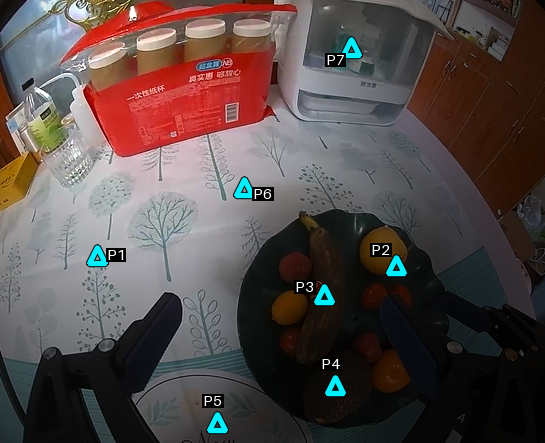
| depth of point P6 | 31.9 centimetres |
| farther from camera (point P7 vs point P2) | Point P7 |
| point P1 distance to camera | 24.6 centimetres |
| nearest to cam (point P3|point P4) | Point P4 |
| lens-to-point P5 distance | 16.6 centimetres |
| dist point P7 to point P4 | 44.7 centimetres |
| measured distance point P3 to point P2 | 9.1 centimetres |
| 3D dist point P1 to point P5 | 24.4 centimetres |
